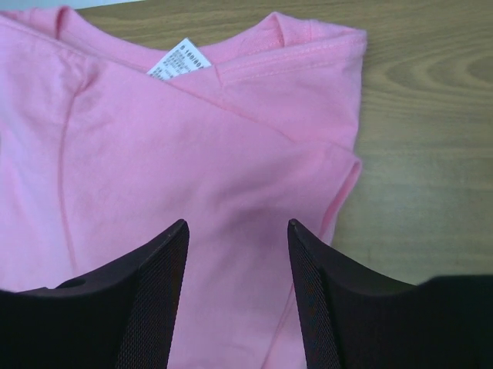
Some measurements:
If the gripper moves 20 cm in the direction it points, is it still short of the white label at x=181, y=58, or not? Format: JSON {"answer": false}
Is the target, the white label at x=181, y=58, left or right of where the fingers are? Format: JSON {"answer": "left"}
